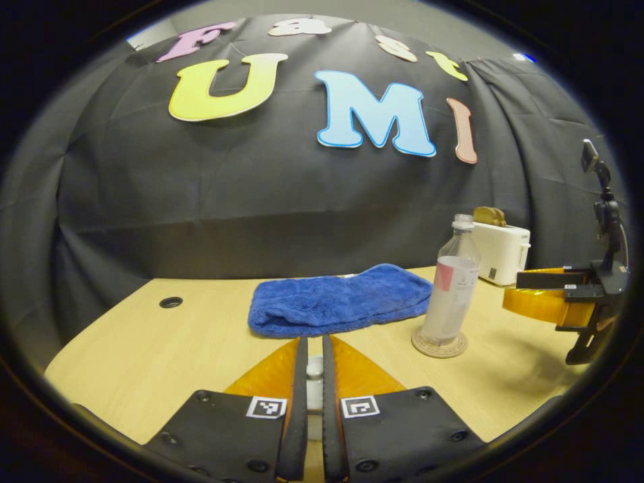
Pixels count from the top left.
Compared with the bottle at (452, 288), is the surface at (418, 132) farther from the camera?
yep
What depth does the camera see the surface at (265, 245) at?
about 54.5 cm
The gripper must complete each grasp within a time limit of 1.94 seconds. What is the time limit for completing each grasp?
The time limit for each grasp is 1.94 seconds.
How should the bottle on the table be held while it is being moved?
Upright, with a gentle grip.
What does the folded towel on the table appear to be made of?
The towel appears to be made of soft, fluffy fabric.
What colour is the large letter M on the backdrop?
The large letter M is light blue.
